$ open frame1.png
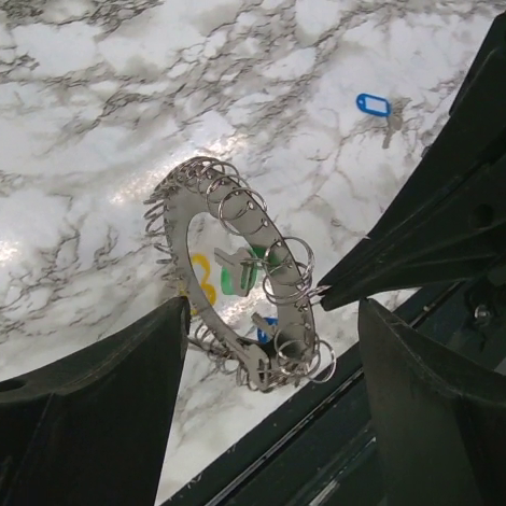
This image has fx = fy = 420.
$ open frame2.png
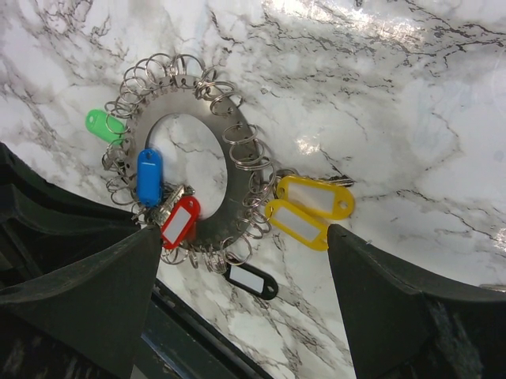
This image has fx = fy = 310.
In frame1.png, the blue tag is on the right.
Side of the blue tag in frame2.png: left.
